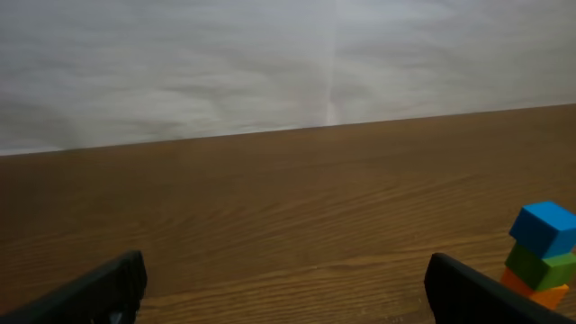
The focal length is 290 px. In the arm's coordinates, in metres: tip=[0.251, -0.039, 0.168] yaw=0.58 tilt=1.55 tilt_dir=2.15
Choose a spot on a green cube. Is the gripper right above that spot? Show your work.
Green cube: at (544, 274)
Where the gripper would land: below the image
Offset right in the image ≈ 0.181 m
Offset up in the image ≈ 0.088 m
Image right, in the arm's axes = (cos(yaw), sin(yaw)) = (cos(0.58), sin(0.58)) = (0.836, 0.548)
Image up, in the arm's axes = (-sin(yaw), cos(yaw)) = (-0.548, 0.836)
Move = offset right * image right + offset up * image up = 0.181 * (0.836, 0.548) + 0.088 * (-0.548, 0.836) = (0.103, 0.173) m
Goal = tip + move = (0.251, -0.039) + (0.103, 0.173) = (0.354, 0.134) m
Distance to move = sqrt(0.103^2 + 0.173^2) = 0.201 m
Lined up (within 0.02 m)? 0.201 >= 0.02, so no
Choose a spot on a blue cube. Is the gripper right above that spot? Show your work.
Blue cube: at (543, 230)
Where the gripper would land: below the image
Offset right in the image ≈ 0.178 m
Offset up in the image ≈ 0.101 m
Image right, in the arm's axes = (cos(yaw), sin(yaw)) = (cos(0.58), sin(0.58)) = (0.836, 0.548)
Image up, in the arm's axes = (-sin(yaw), cos(yaw)) = (-0.548, 0.836)
Move = offset right * image right + offset up * image up = 0.178 * (0.836, 0.548) + 0.101 * (-0.548, 0.836) = (0.093, 0.182) m
Goal = tip + move = (0.251, -0.039) + (0.093, 0.182) = (0.344, 0.143) m
Distance to move = sqrt(0.093^2 + 0.182^2) = 0.204 m
Lined up (within 0.02 m)? 0.204 >= 0.02, so no
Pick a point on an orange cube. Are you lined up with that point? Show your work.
Orange cube: at (549, 297)
Where the gripper would land: below the image
Offset right in the image ≈ 0.196 m
Offset up in the image ≈ 0.090 m
Image right, in the arm's axes = (cos(yaw), sin(yaw)) = (cos(0.58), sin(0.58)) = (0.836, 0.548)
Image up, in the arm's axes = (-sin(yaw), cos(yaw)) = (-0.548, 0.836)
Move = offset right * image right + offset up * image up = 0.196 * (0.836, 0.548) + 0.090 * (-0.548, 0.836) = (0.115, 0.183) m
Goal = tip + move = (0.251, -0.039) + (0.115, 0.183) = (0.366, 0.144) m
Distance to move = sqrt(0.115^2 + 0.183^2) = 0.216 m
Lined up (within 0.02 m)? 0.216 >= 0.02, so no
